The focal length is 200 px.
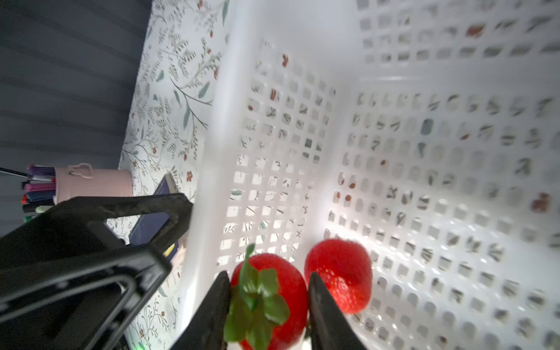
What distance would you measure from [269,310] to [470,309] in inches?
5.38

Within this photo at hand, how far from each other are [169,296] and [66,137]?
0.387 metres

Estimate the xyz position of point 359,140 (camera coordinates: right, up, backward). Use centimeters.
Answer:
(7.4, 2.5, -16.6)

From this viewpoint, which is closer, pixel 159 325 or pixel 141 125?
pixel 159 325

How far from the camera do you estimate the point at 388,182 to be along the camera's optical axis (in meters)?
0.151

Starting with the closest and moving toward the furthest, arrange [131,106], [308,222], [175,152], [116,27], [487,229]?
1. [487,229]
2. [308,222]
3. [175,152]
4. [116,27]
5. [131,106]

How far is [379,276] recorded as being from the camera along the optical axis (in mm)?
152

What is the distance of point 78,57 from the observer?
0.387 metres

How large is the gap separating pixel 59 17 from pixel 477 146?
1.999 feet

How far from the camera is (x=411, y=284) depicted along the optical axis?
140 millimetres

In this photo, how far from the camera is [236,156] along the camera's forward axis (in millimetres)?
115

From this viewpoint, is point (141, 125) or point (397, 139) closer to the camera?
point (397, 139)

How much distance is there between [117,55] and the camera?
425 mm

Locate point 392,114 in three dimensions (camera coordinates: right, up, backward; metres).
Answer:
(0.094, 0.041, -0.153)

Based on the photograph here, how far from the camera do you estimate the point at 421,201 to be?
5.45 inches

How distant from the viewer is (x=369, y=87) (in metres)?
0.163

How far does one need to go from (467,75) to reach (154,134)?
438 mm

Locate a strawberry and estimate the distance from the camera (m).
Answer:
(282, 290), 0.082 m
